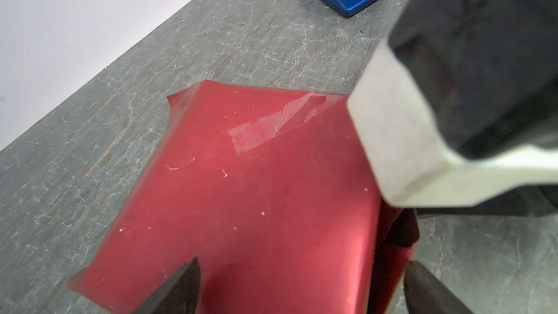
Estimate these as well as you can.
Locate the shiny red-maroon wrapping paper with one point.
(x=246, y=226)
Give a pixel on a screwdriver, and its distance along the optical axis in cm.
no screwdriver in view
